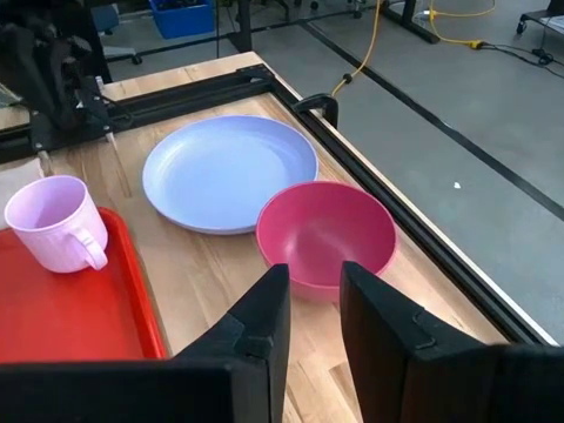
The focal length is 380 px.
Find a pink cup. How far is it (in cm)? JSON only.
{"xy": [59, 250], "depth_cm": 41.4}
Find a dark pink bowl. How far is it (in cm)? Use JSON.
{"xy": [324, 227], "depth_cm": 46.9}
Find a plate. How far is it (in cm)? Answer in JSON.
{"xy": [230, 159], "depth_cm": 61.1}
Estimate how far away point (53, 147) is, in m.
0.617
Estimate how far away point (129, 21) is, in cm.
332.7
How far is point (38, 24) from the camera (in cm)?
37.9
